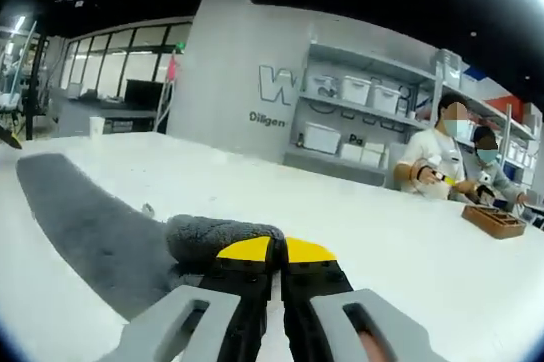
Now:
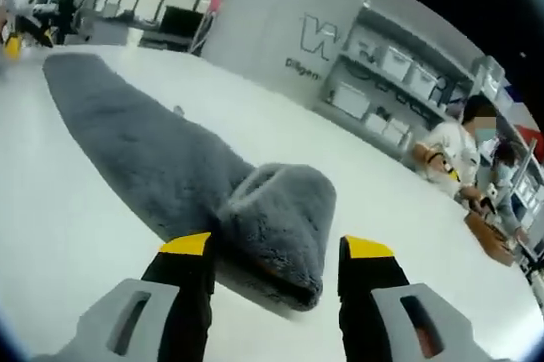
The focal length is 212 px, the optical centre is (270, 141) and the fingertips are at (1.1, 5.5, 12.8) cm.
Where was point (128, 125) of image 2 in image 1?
[103, 238]
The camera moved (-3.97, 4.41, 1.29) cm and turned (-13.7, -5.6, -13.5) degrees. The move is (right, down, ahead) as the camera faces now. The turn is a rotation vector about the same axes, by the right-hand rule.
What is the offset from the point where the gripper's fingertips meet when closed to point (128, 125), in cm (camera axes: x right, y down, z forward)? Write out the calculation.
In image 1: (103, 238)
Lens distortion: too large to triangulate
Estimated depth ≈ 21.8 cm
Right of the camera ≈ -17.4 cm
Down from the camera ≈ -2.0 cm
From the fingertips = (right, down, depth) - fingertips = (-17.4, -2.0, 21.8) - (1.1, 5.5, 12.8) = (-18.5, -7.5, 9.0) cm
Between the fingers? no
